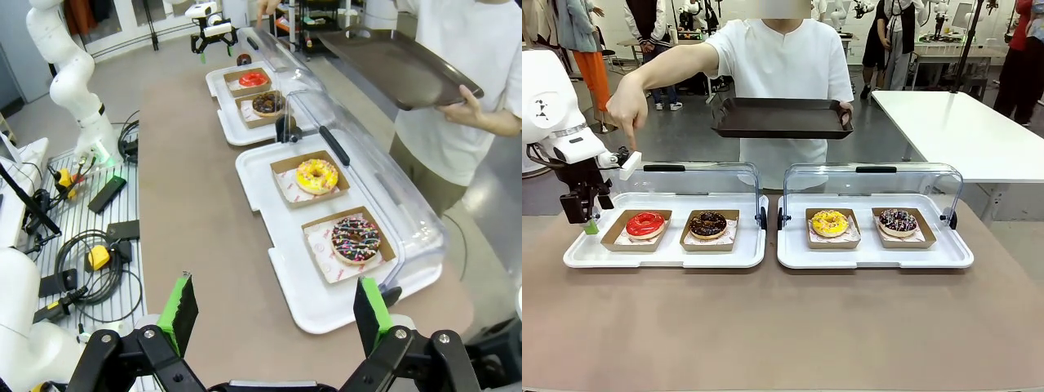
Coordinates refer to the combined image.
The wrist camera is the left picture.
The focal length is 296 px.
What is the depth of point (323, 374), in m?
0.417
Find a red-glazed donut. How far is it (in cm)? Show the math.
Location: (252, 79)
Endpoints: (239, 78), (267, 78)
Apparent size = 267 - 239 = 28 px
Physical size ≈ 9.3 cm
Depth = focal length · physical size / apparent size = 296 · 9.3 / 28 = 98.3 cm
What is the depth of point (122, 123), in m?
1.155
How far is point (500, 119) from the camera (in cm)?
46.8
